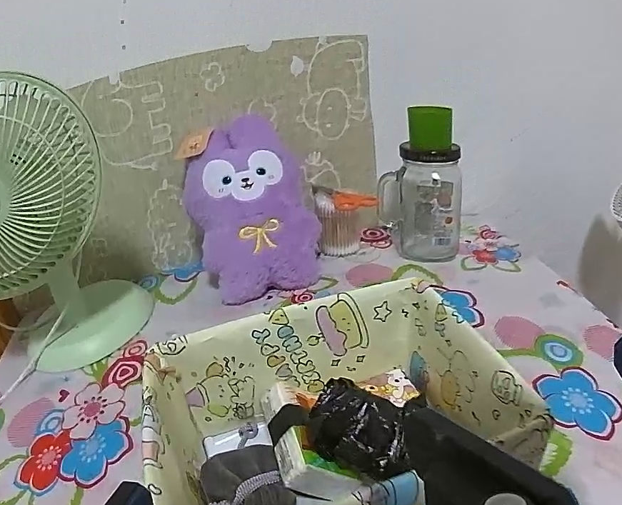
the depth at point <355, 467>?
Its depth is about 22.1 cm.
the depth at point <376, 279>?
Its depth is about 49.9 cm.
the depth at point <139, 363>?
Its depth is about 40.9 cm.
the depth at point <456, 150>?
Its depth is about 48.4 cm.
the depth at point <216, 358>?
Its depth is about 27.2 cm.
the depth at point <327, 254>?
Its depth is about 57.2 cm.
